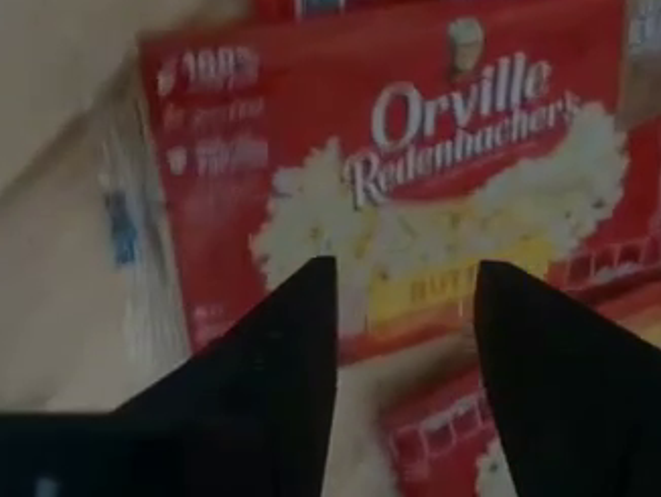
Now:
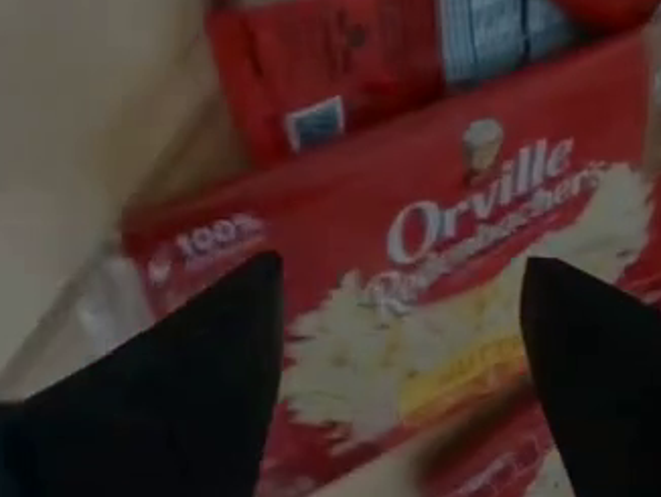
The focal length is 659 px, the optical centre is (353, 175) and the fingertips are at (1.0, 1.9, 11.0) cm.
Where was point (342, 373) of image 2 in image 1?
[315, 248]
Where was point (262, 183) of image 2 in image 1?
[266, 34]
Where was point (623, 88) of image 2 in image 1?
[600, 27]
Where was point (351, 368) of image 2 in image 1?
[325, 245]
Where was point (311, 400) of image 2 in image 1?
[282, 268]
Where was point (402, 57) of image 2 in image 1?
out of view
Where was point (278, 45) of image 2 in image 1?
out of view
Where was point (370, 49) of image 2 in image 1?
out of view
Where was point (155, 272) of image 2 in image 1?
[160, 81]
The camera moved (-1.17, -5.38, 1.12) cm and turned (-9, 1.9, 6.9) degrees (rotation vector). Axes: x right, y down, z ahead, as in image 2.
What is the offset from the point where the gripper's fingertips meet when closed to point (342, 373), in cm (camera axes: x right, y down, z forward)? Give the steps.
Same point in image 1: (315, 248)
Lens distortion: small
Corrected for the turn = (315, 248) rotated by (9, -1.9, -6.9) degrees = (296, 150)
Parallax in y = 150 - 373 = -223 px
Pixels from centre = 150 - 175 = -25 px
Depth = (focal length * move down - pixels from centre * move ahead) / parallax = (659 * (-5.38) - (-25) * 1.12) / (-223) = (-3545.42 - (-28)) / (-223) = -3517.42 / (-223) = 15.8 cm
Right of the camera = (x - centre x) * depth / focal length = (342 - 353) * 15.8 / 659 = -0.3 cm
Down from the camera = (y - centre y) * depth / focal length = (373 - 175) * 15.8 / 659 = 4.7 cm
From the fingertips = (right, down, depth) - fingertips = (-0.3, 4.7, 15.8) - (1.0, 1.9, 11.0) = (-1.3, 2.8, 4.8) cm
Between the fingers? no
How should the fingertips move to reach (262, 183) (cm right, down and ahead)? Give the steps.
Same point in image 1: (266, 34)
Lens distortion: small
Corrected for the turn = (266, 34) rotated by (9, -1.9, -6.9) degrees = (215, -66)
Parallax in y = -66 - 183 = -249 px
Pixels from centre = -66 - 175 = -241 px
Depth = (focal length * move down - pixels from centre * move ahead) / parallax = (659 * (-5.38) - (-241) * 1.12) / (-249) = (-3545.42 - (-269.92)) / (-249) = -3275.5 / (-249) = 13.2 cm
Right of the camera = (x - centre x) * depth / focal length = (262 - 353) * 13.2 / 659 = -1.8 cm
Down from the camera = (y - centre y) * depth / focal length = (183 - 175) * 13.2 / 659 = 0.2 cm
From the fingertips = (right, down, depth) - fingertips = (-1.8, 0.2, 13.2) - (1.0, 1.9, 11.0) = (-2.8, -1.7, 2.2) cm
Between the fingers? no
